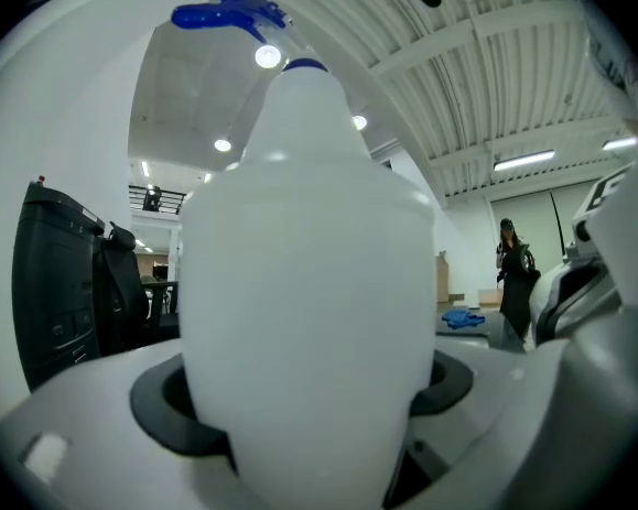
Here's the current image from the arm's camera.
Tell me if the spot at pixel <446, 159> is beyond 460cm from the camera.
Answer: No.
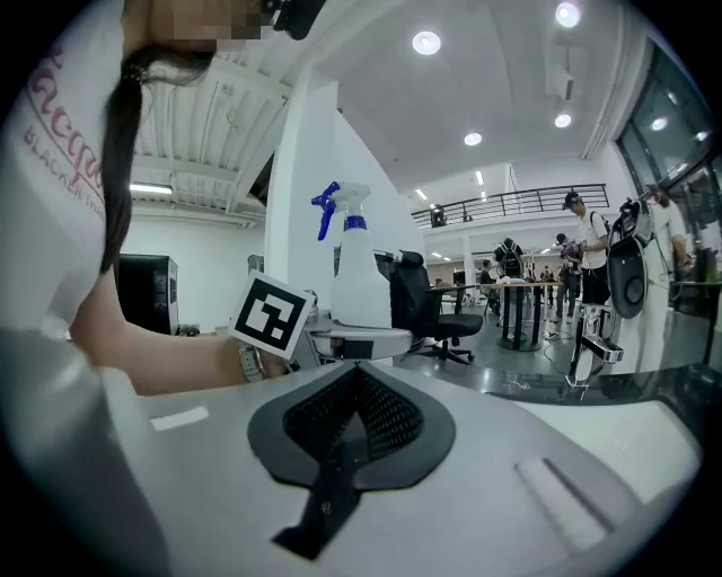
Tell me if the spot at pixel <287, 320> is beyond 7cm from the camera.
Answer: Yes.
